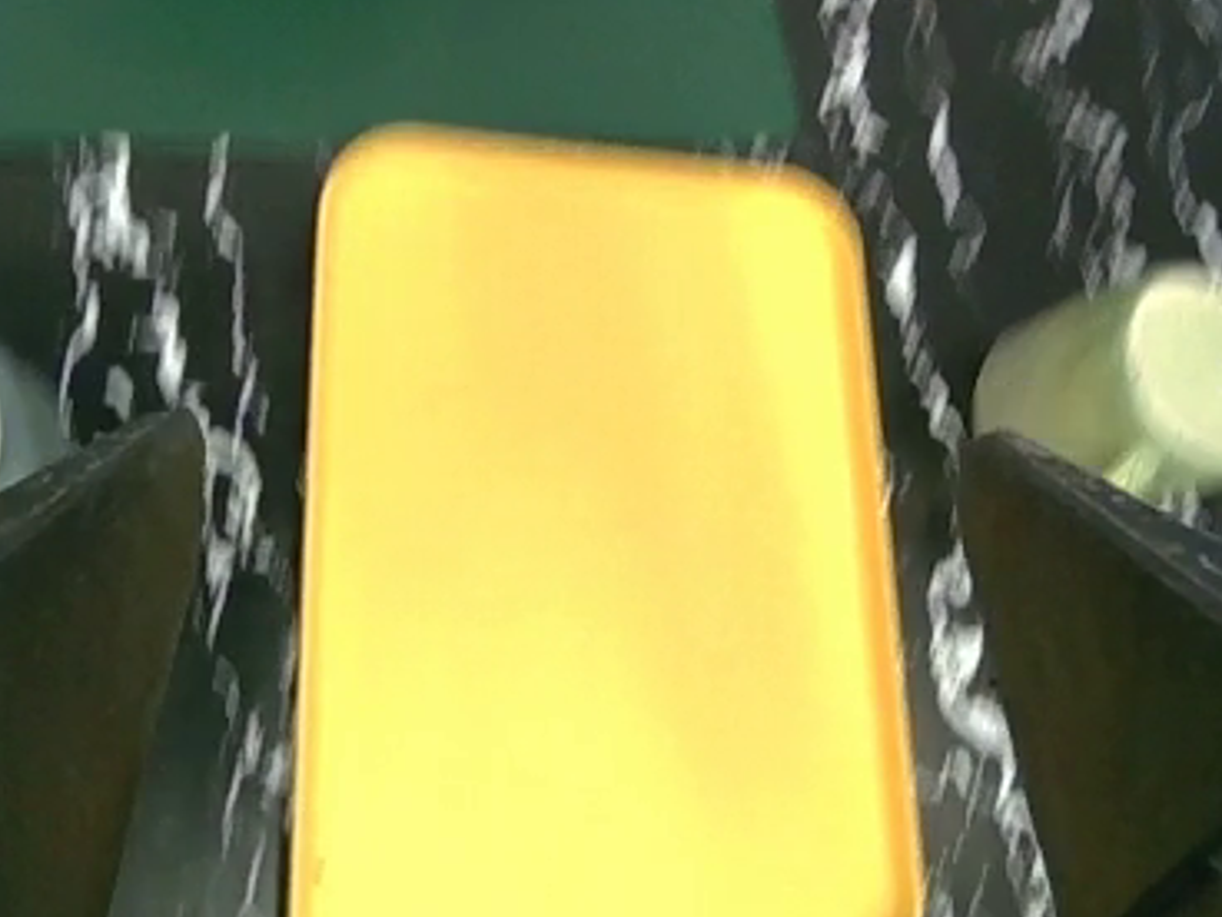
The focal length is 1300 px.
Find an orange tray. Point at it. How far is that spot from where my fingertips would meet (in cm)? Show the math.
Where the fingertips would meet: pixel (585, 459), depth: about 14.9 cm
Orange tray: pixel (609, 775), depth: about 44.8 cm
Forward = object depth - fingertip depth = 44.8 - 14.9 = 29.9 cm
Right of the fingertips: about 0.4 cm
Down from the fingertips: about 14.9 cm
Total distance = sqrt(forward^2 + right^2 + down^2) = sqrt(29.9^2 + 0.4^2 + 14.9^2) = 33.4 cm
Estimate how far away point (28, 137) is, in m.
0.457
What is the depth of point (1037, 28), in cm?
63.5
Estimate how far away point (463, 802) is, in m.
0.430
